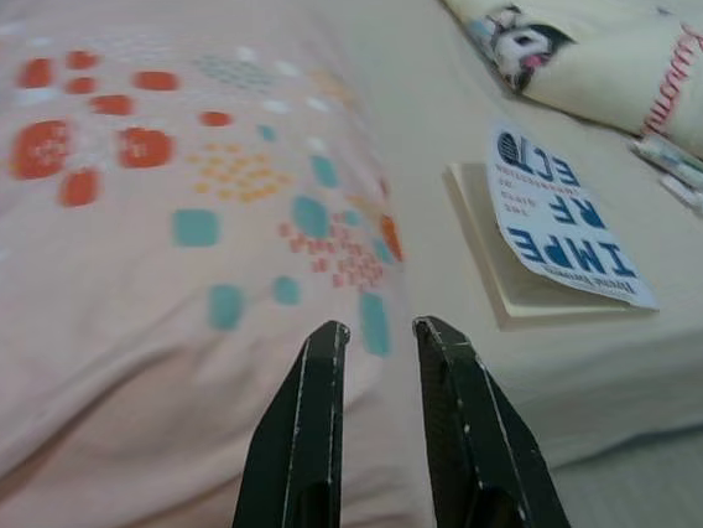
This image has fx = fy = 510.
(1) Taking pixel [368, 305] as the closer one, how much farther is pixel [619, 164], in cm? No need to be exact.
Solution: roughly 30 cm
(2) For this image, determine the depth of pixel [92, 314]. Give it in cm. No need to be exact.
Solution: roughly 25 cm
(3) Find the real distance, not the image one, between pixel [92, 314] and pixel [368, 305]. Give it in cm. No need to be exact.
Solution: roughly 15 cm
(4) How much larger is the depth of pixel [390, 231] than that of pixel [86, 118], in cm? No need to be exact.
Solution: roughly 6 cm
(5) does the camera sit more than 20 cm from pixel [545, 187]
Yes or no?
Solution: yes
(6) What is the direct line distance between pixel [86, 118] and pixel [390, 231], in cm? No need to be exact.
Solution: roughly 22 cm
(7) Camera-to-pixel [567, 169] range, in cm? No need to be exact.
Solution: roughly 57 cm
